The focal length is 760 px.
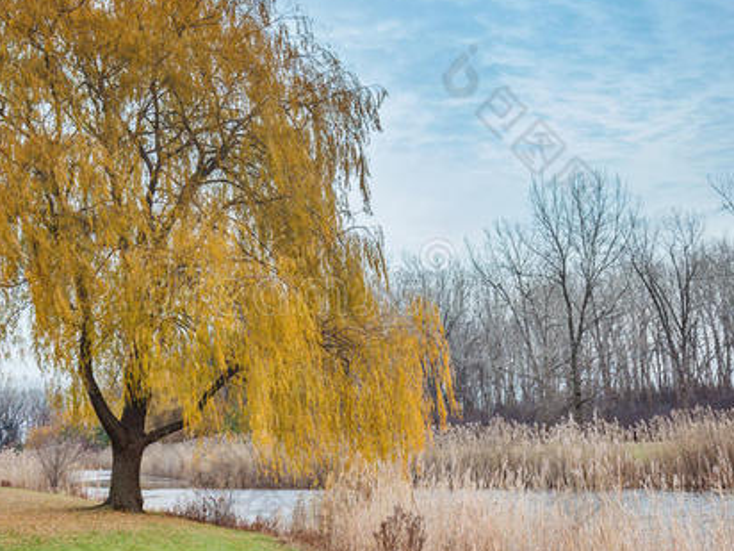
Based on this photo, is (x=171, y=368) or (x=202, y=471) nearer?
(x=171, y=368)

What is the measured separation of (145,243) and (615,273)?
136 feet

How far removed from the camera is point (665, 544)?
7.18m

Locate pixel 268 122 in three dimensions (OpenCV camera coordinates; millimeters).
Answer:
(-1414, -2188, 10900)

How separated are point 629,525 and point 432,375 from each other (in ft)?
11.6

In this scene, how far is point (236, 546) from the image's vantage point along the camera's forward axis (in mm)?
8861

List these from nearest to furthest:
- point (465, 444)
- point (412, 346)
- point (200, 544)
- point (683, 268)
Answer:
point (200, 544), point (412, 346), point (465, 444), point (683, 268)

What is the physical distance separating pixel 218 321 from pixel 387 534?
3157 mm

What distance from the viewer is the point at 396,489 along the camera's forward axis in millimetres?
10215

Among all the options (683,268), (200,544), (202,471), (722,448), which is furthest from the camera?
(683,268)

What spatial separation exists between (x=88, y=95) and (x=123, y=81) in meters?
0.59

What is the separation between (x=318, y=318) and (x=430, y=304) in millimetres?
1579

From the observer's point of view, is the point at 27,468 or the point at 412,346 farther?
the point at 27,468

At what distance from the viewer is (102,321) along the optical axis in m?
8.95

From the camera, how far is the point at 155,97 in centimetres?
1083

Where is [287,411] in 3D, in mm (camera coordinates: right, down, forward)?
(-972, 1658, 9345)

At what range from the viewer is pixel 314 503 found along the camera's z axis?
10870 millimetres

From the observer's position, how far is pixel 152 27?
1063cm

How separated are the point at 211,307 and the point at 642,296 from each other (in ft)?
134

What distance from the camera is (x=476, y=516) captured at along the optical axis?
29.2 feet

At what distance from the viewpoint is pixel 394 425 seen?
10.0 meters

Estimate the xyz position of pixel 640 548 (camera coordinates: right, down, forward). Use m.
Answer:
(2.53, 2.53, 7.14)
